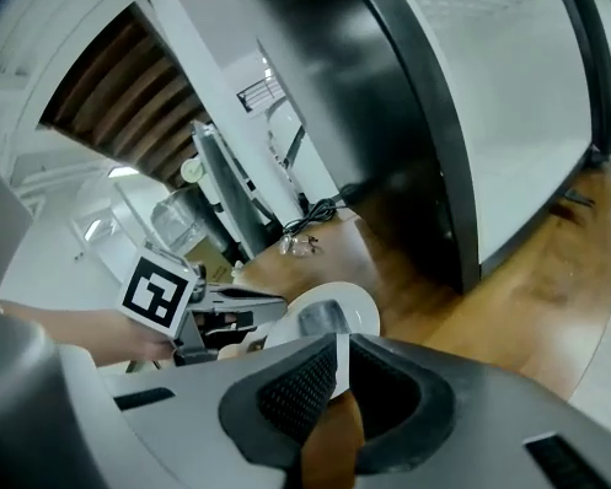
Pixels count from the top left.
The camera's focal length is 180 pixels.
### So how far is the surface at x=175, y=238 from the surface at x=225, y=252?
Roughly 0.70 metres

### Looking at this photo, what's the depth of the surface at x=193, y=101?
Roughly 1.99 metres

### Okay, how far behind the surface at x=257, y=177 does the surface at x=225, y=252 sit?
Roughly 1.06 metres

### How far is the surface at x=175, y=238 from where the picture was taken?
Roughly 2.20 metres

